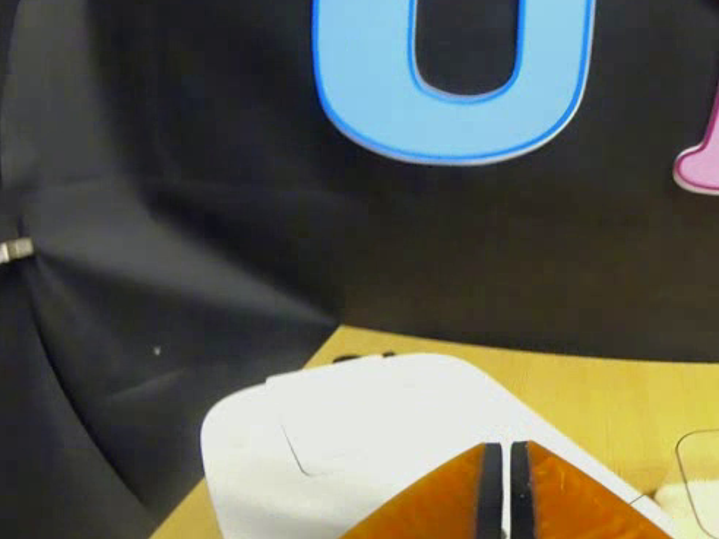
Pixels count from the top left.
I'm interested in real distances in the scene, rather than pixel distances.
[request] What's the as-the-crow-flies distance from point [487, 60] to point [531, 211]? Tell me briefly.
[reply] Roughly 196 mm in a straight line.
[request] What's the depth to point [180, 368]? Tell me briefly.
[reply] Estimated at 748 mm.
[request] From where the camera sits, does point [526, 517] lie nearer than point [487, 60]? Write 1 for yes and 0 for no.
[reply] 1
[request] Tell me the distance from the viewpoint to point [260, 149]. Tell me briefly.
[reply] About 560 mm.
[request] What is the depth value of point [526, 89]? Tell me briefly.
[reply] 405 mm from the camera.
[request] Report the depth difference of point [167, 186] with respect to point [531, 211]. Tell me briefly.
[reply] by 157 mm
